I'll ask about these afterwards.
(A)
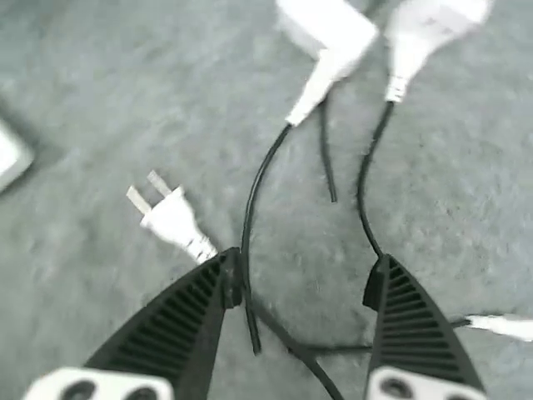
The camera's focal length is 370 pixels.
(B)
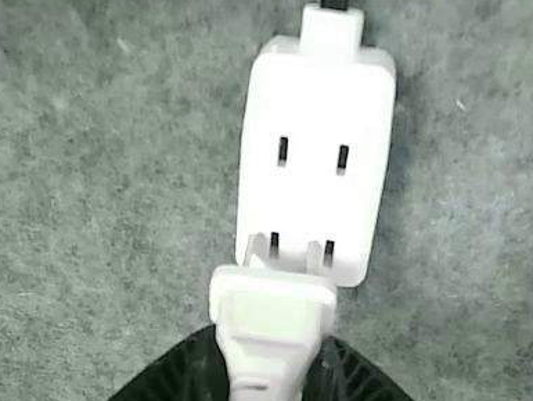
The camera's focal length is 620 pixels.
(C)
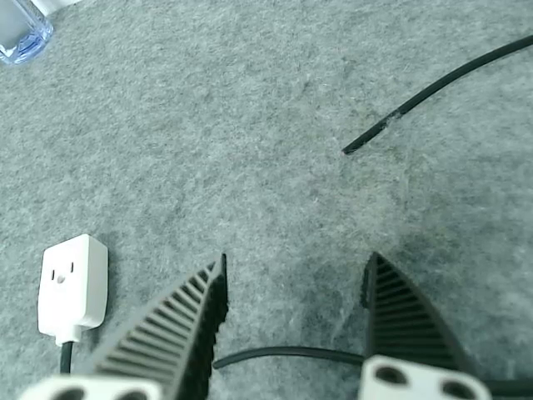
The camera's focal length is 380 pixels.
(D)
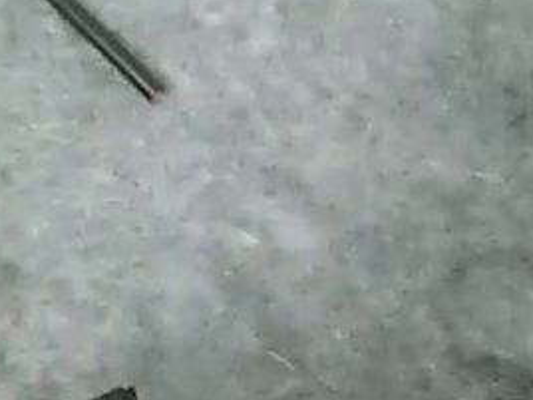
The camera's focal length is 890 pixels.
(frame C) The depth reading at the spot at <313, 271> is 18.2cm.
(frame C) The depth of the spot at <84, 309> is 18.8cm.
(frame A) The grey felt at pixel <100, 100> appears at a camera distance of 18.5cm.
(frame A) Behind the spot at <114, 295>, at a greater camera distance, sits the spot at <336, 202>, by 3.6cm.
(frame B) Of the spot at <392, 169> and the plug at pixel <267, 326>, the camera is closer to the plug at pixel <267, 326>.
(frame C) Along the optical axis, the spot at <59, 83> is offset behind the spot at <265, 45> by 5.6cm.
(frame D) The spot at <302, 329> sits 14.3cm from the camera.
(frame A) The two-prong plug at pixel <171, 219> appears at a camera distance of 19.0cm.
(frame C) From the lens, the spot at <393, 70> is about 22.6cm away.
